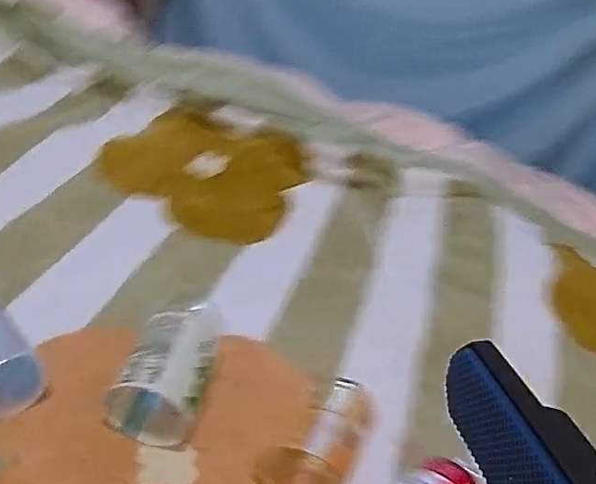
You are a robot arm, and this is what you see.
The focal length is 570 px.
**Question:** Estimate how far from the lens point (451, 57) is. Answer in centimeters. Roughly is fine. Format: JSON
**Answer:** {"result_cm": 114}

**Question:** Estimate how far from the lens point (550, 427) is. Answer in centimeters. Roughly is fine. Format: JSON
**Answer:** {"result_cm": 9}

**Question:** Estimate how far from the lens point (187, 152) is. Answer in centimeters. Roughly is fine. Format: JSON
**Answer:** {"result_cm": 69}

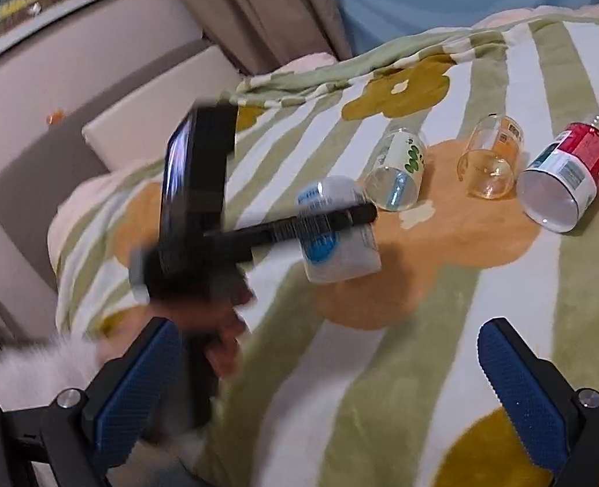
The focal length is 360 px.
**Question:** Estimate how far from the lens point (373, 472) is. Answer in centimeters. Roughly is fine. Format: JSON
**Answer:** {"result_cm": 19}

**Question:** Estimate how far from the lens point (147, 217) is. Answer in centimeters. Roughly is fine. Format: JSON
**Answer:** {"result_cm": 75}

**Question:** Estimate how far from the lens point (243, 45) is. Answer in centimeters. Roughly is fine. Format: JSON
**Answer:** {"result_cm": 126}

